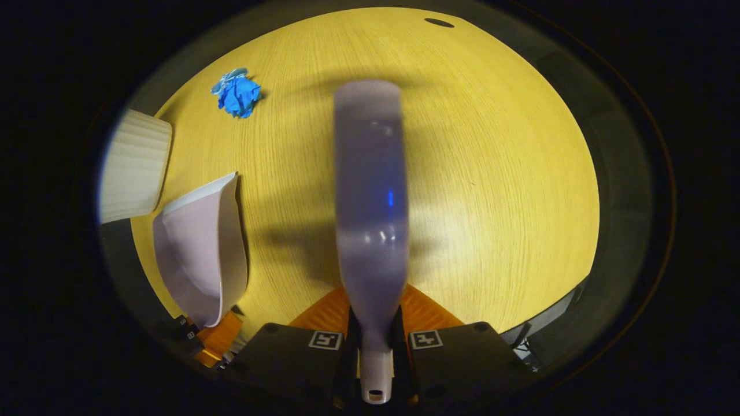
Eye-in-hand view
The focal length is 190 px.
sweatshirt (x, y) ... not in view
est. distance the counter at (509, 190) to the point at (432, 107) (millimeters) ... 110
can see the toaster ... false
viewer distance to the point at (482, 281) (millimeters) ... 141
